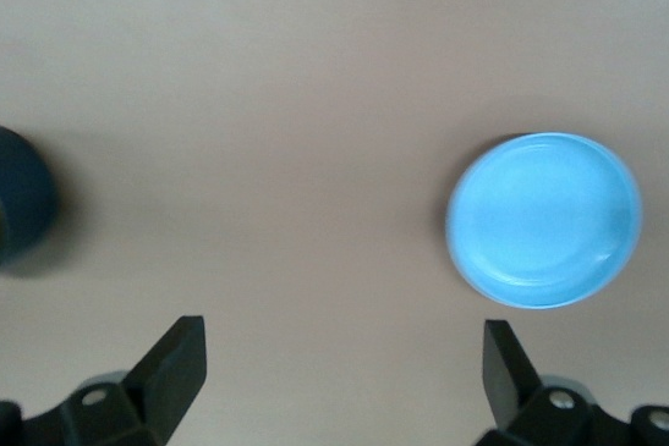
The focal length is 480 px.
1. How far does the light-blue plate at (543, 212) sit from the gripper fingertips? Measure in meters. Just the number.
0.396
